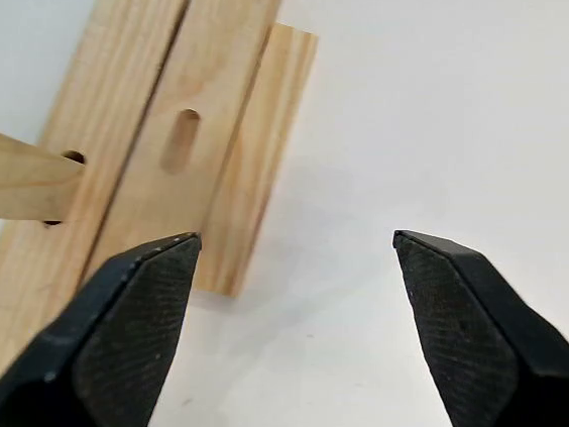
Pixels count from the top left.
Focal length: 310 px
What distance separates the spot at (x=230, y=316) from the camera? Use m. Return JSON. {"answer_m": 0.157}
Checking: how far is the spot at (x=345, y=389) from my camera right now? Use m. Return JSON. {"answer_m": 0.151}
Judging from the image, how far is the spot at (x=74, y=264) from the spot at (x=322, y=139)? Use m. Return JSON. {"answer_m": 0.139}
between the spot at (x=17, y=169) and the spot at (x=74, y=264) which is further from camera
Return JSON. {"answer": "spot at (x=74, y=264)"}
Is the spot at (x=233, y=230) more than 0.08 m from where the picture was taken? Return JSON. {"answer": true}
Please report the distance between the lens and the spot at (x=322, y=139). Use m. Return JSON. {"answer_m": 0.173}
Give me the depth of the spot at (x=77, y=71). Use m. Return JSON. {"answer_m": 0.159}
